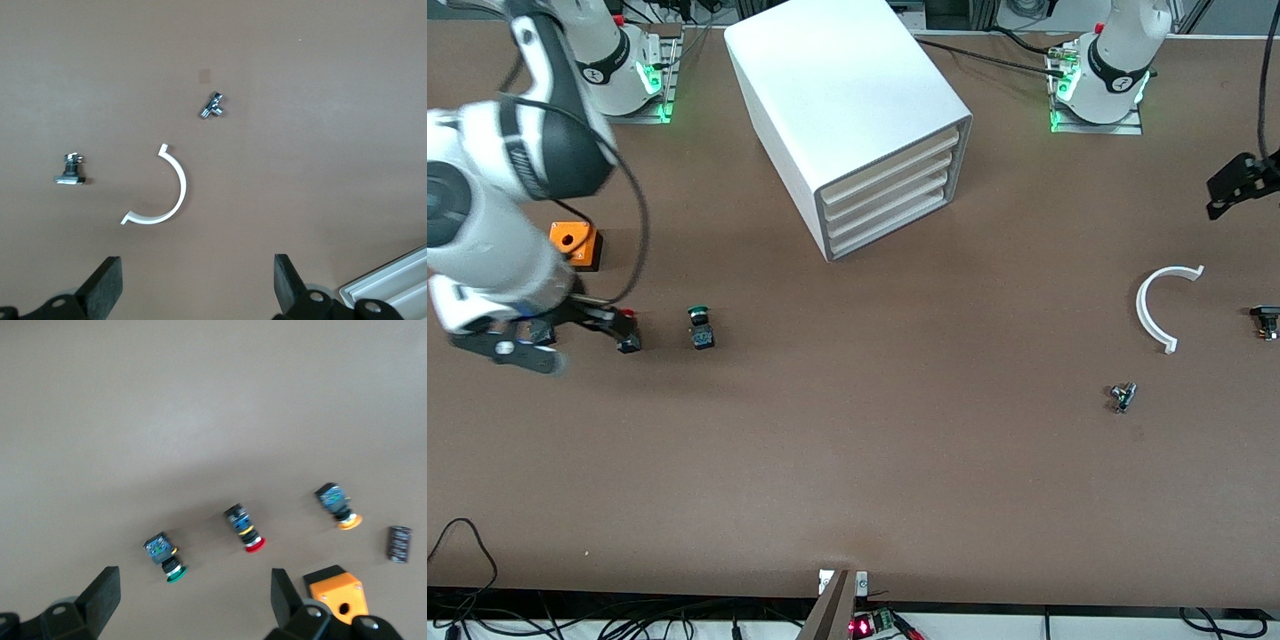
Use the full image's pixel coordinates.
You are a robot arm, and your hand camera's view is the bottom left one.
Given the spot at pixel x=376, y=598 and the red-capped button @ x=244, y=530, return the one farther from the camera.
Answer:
Probably the spot at pixel x=376, y=598.
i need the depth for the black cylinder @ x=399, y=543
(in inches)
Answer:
Its depth is about 17.9 inches.
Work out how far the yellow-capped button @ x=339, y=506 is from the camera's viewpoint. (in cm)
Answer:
I'd estimate 43.4 centimetres.
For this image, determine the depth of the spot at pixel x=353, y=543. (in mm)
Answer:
Estimated at 473 millimetres.
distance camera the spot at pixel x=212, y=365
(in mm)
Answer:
It's 414 millimetres away.
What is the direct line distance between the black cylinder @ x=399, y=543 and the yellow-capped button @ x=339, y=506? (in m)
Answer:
Roughly 0.139 metres in a straight line.
